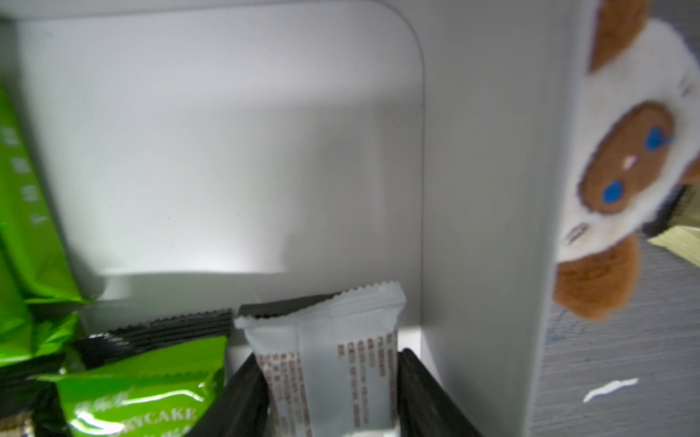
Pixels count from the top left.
On a mirror-reversed display of this view, which side of the plush toy would the white packet seen at (x=339, y=383) show up on, left or right? Format: JSON
=> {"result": "right"}
Which direction should a lid resting on the plush toy be shifted in the image to cover the green packet seen at (x=147, y=395) instead, left or right? Format: JSON
=> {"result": "left"}
To widen the gap between the white packet seen at (x=339, y=383) and the green packet seen at (x=147, y=395), which way in the picture should the white packet seen at (x=339, y=383) be slid, right or left? Format: JSON
=> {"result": "right"}
If this photo were printed as a transparency, would the black packet seen at (x=115, y=345) appear on the left or right when viewed face-up? Format: JSON
=> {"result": "left"}
